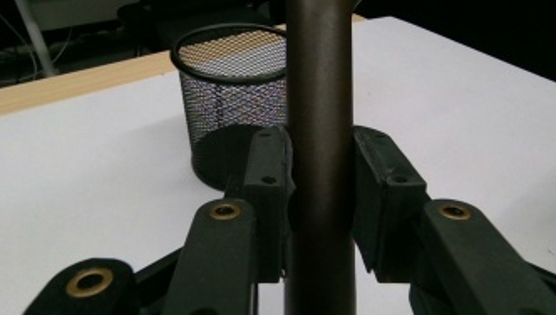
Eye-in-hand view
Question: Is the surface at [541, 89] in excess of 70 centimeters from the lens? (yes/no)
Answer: no

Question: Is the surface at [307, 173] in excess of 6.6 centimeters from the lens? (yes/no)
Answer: yes

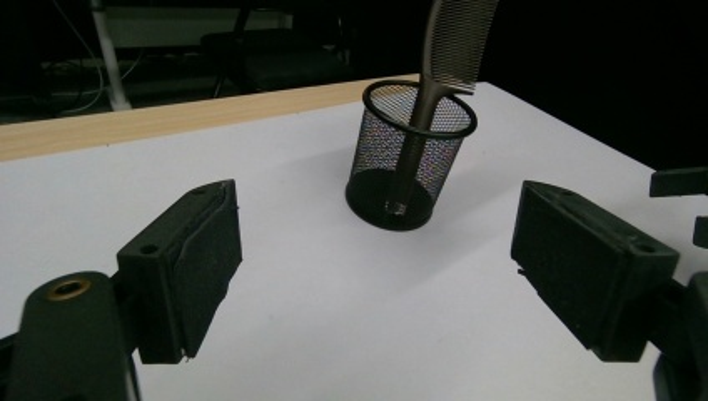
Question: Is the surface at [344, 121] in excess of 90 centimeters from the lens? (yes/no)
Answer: no

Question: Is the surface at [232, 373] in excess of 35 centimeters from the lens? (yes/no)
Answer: no

